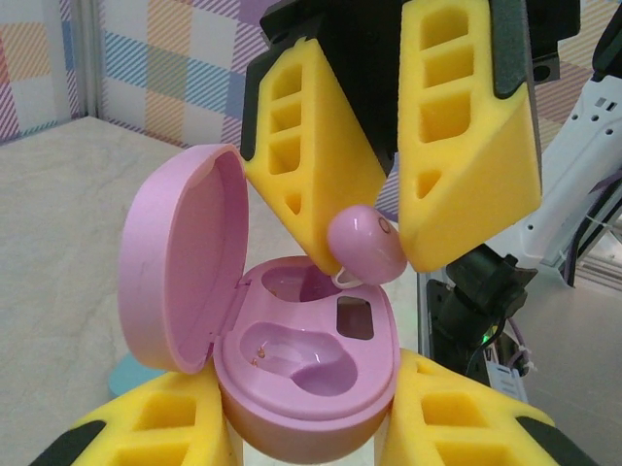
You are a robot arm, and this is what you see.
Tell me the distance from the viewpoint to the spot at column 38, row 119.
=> About 71.2 centimetres.
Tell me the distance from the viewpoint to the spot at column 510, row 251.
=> About 40.9 centimetres.
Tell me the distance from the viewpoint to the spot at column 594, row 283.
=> About 73.3 centimetres.
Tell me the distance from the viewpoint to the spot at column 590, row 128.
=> About 35.9 centimetres.
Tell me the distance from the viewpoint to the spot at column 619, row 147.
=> About 34.6 centimetres.
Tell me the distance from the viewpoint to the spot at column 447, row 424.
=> About 6.9 centimetres.
